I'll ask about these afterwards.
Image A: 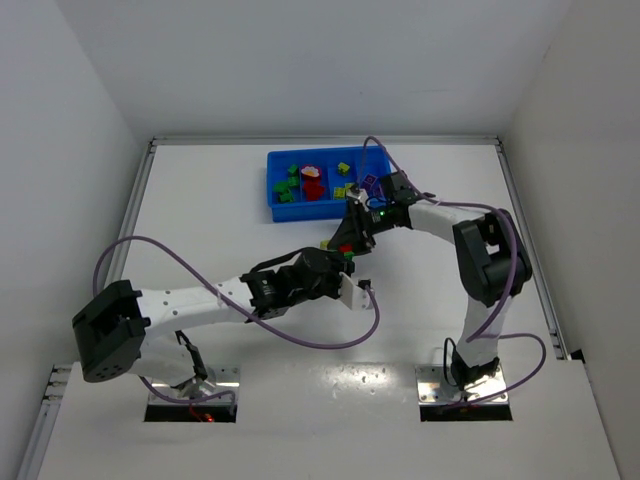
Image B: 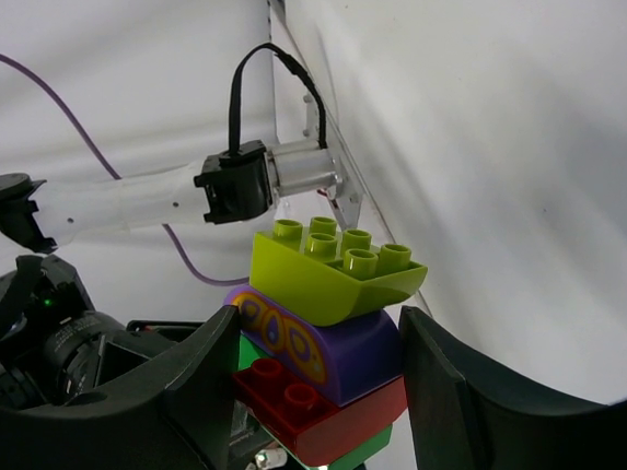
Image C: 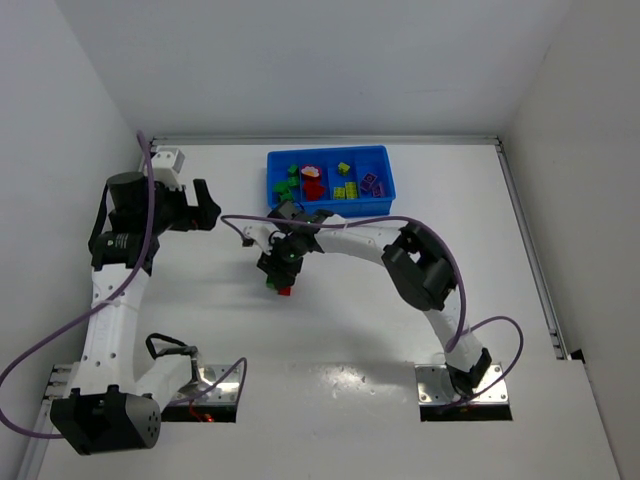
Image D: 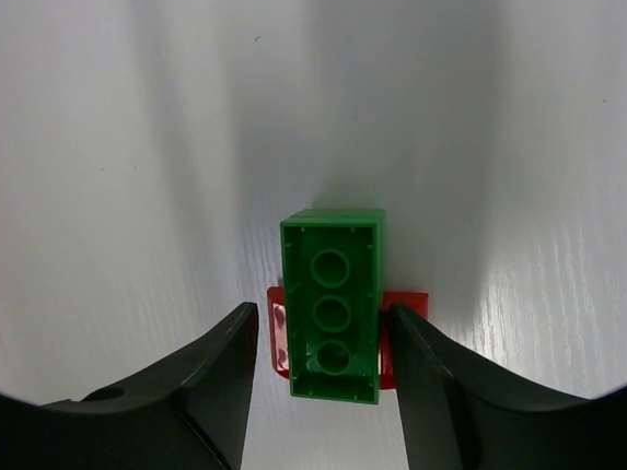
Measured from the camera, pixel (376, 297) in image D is fourteen centimetres away.
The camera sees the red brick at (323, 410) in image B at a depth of twelve centimetres.
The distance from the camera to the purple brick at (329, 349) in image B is twelve centimetres.
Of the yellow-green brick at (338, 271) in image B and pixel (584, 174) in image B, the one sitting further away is pixel (584, 174) in image B.
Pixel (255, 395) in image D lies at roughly nineteen centimetres from the camera.
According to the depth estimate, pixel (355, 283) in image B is twelve centimetres from the camera.
